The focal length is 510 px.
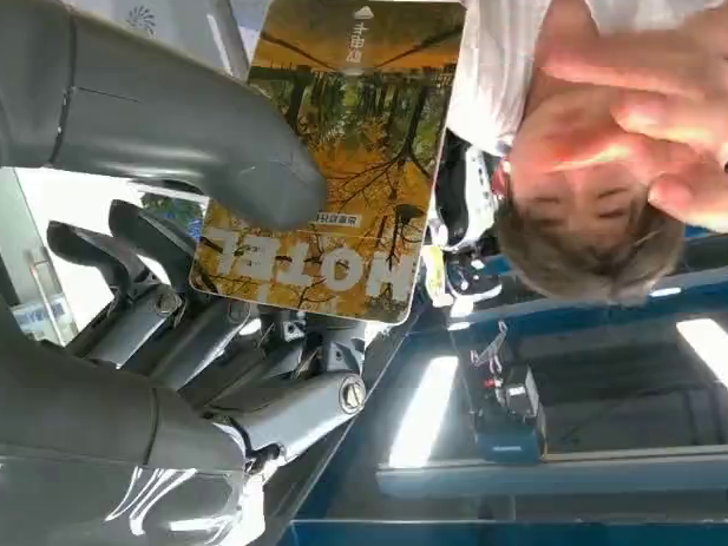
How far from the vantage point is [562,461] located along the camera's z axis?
7.445 ft

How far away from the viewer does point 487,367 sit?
223.1 cm

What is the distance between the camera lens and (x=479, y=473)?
7.841ft

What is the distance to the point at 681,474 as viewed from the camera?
2.123 m

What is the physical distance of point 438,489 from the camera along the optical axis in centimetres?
248.9

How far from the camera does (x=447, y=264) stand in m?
2.126

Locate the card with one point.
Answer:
(336,156)
